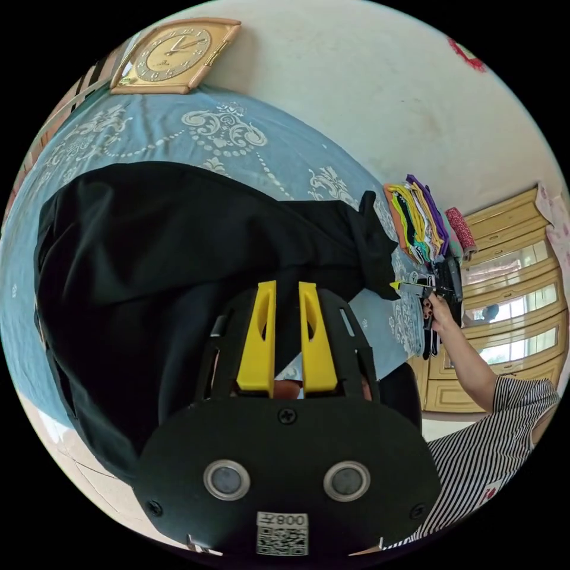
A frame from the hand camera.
Question: So how far is the black pants @ [178, 255] from point [149, 343]? Measure in cm. Just the number.
Answer: 12.8

Question: Tell me how far into the scene point [149, 343] sits, measured from the camera. Measure in cm. Just the number.
Answer: 17.1

Question: depth of point [327, 428]
Measure in cm. Just the number.
Answer: 4.3

Question: Work out how far the black pants @ [178, 255] is from the camera's viewpoint. Measure in cm. Just the number.
Answer: 20.4

Question: In terms of distance to the camera, which is greater: point [253, 276] or point [410, 227]?
Answer: point [410, 227]

